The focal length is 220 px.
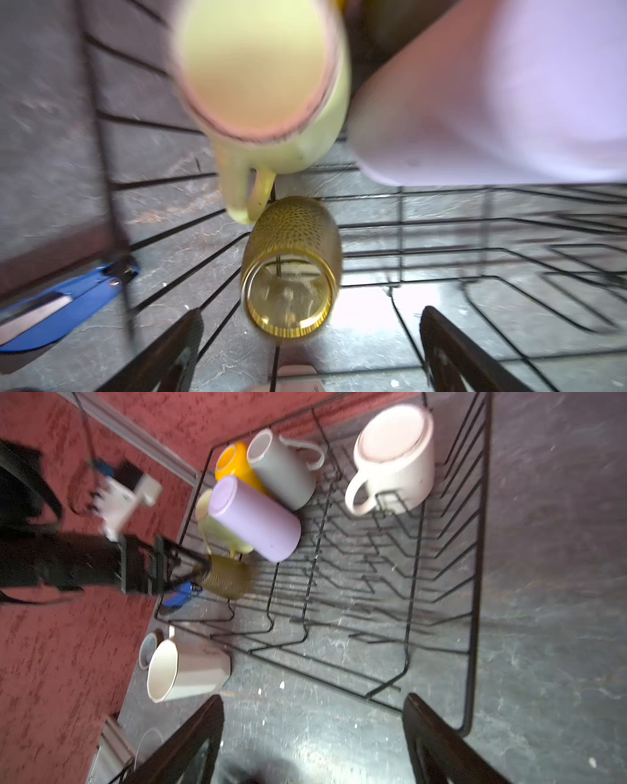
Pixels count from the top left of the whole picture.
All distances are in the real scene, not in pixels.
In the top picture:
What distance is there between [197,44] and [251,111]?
2.6cm

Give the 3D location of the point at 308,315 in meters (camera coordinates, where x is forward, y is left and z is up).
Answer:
(0.116, 0.001, -0.059)

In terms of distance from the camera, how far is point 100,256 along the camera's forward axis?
0.591 feet

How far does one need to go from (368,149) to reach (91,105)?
0.24 metres

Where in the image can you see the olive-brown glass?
[290,267]

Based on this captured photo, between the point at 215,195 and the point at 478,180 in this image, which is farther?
the point at 215,195

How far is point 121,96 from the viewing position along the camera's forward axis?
0.636 ft

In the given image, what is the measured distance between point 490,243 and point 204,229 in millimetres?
282

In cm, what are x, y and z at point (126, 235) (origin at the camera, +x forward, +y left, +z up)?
(20.9, 17.6, -3.6)

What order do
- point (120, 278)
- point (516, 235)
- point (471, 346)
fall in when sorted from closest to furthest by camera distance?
point (471, 346) → point (120, 278) → point (516, 235)

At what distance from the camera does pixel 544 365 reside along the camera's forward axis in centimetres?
24.1

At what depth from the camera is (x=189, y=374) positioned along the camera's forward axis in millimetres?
84

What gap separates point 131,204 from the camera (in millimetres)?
206

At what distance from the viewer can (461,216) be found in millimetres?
215

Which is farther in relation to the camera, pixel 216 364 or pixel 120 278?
pixel 216 364

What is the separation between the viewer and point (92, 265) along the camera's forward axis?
17.9 centimetres

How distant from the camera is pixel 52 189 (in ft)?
0.66

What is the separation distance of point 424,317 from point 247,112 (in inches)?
4.08

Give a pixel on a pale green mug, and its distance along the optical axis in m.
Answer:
(270,84), 0.075 m
